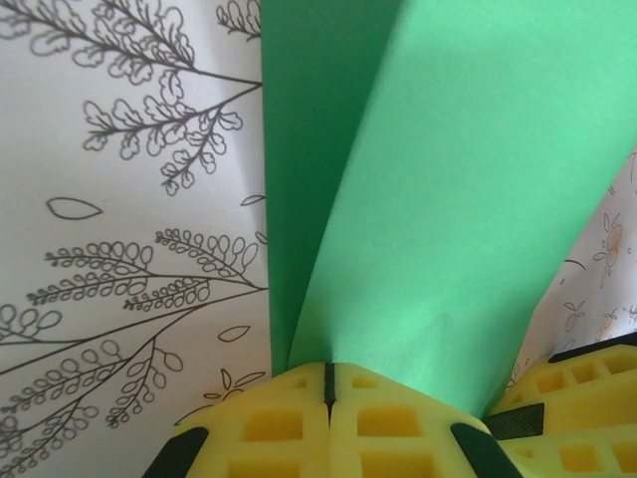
I'd like the distance from the camera to the spot at (453, 84).
8 cm
Which sits further from the lens, the spot at (230, 449) or the spot at (246, 365)?
the spot at (246, 365)
I need the actual distance from the spot at (608, 419) to the spot at (230, 449), not the on-screen one.
13 cm
